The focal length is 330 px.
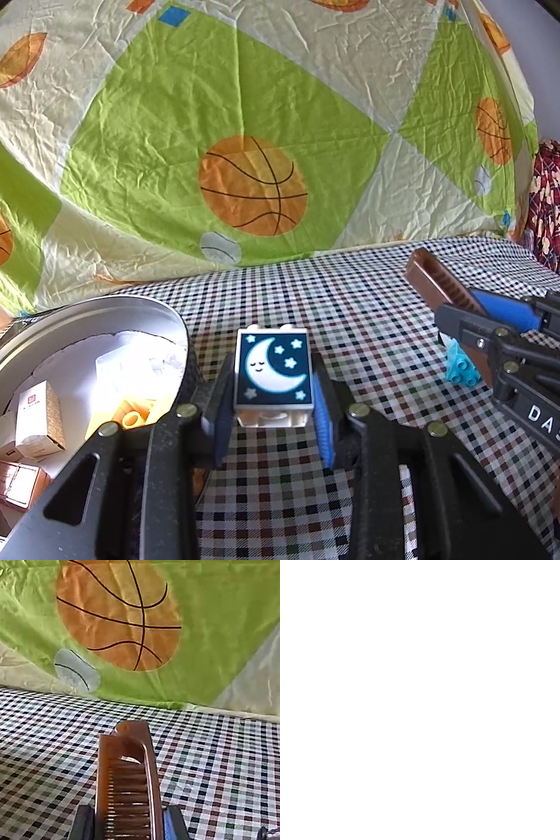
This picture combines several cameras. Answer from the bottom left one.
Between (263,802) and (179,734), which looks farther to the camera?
(179,734)

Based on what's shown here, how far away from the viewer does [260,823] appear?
0.757 feet

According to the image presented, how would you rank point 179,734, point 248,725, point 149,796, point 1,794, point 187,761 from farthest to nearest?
point 248,725
point 179,734
point 187,761
point 1,794
point 149,796

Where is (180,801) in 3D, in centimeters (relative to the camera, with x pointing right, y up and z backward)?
(3.4, -8.3, -25.7)

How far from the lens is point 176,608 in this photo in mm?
366

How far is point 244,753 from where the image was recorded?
0.33 metres

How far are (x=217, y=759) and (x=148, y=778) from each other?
0.702ft

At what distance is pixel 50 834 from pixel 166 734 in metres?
0.18

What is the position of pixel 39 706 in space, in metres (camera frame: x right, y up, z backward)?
(-0.133, -0.008, -0.417)

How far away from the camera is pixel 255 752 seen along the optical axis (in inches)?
13.01

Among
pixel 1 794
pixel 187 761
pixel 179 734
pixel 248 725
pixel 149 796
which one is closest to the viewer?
pixel 149 796

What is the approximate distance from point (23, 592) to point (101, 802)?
355mm

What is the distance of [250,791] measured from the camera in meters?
0.27

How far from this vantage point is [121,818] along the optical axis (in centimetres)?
11.1

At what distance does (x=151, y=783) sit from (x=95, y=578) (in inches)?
12.16

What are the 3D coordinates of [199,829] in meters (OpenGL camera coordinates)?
(0.046, -0.096, -0.227)

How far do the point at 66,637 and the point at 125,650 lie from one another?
8.1 cm

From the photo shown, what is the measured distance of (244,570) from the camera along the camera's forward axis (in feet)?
1.09

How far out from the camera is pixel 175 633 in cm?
37.9

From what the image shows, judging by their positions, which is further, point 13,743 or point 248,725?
point 248,725

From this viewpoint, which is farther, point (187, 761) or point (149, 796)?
point (187, 761)

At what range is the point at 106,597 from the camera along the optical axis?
375 mm

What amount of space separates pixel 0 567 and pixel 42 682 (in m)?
0.18
